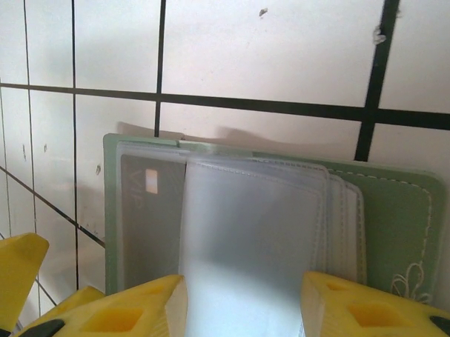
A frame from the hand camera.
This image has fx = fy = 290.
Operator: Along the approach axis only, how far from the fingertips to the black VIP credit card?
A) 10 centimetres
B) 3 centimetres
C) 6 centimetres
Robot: C
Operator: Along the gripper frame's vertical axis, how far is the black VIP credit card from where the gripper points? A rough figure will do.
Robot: up: 1 centimetre
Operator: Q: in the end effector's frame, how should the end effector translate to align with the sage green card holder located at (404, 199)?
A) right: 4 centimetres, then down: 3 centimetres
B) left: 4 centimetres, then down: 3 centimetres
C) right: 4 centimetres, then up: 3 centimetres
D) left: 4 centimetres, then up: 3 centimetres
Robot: C
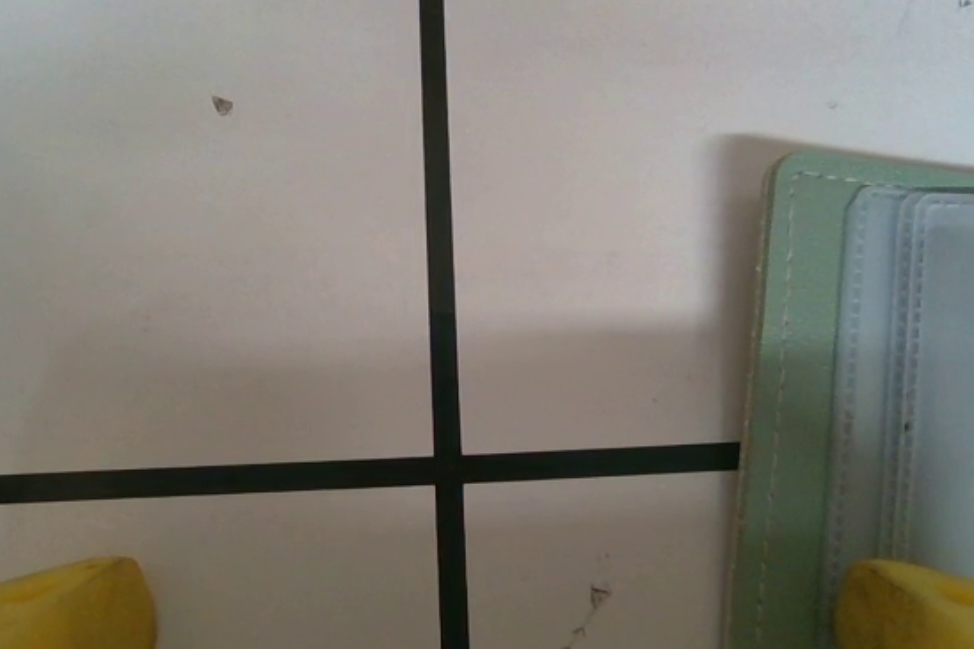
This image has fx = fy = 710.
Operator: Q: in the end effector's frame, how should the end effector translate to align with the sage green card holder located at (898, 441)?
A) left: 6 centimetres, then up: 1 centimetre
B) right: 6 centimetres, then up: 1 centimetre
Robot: B
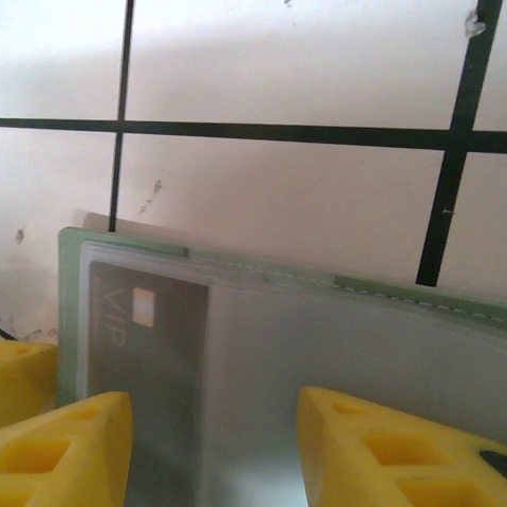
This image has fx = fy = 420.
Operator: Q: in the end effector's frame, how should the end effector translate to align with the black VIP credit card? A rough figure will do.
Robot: left: 2 centimetres, then up: 0 centimetres
